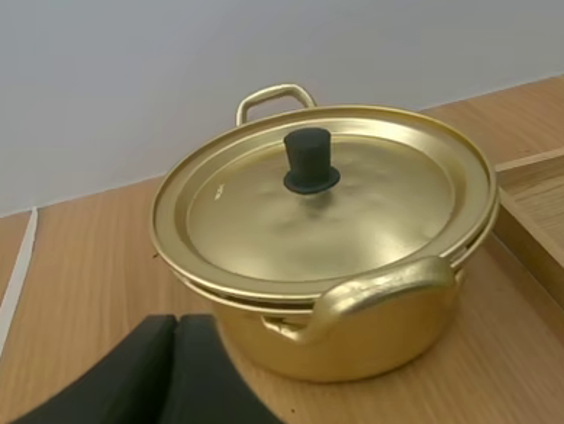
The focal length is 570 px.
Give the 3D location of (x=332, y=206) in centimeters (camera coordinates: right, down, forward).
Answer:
(2.3, -0.2, 26.8)

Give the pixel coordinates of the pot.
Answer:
[351, 340]

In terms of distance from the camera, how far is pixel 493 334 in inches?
11.36

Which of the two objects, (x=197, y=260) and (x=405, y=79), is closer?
(x=197, y=260)

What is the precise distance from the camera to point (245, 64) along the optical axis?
18.13 inches

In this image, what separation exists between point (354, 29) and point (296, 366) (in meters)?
0.30

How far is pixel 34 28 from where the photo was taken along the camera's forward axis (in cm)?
41.2

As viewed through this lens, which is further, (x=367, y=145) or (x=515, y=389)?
(x=367, y=145)

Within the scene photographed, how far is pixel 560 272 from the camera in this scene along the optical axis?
288mm

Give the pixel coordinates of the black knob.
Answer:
(310, 160)

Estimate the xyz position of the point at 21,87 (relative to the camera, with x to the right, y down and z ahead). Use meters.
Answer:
(-0.207, -0.098, 0.434)

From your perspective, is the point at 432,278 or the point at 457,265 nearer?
the point at 432,278

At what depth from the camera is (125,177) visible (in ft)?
1.61

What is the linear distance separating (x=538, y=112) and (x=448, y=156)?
0.22 meters

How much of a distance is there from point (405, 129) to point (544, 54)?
257 mm

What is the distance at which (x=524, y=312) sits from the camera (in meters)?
0.30

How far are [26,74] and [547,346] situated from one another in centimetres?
40.0

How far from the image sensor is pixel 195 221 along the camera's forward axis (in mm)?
293

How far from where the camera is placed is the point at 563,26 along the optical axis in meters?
0.50
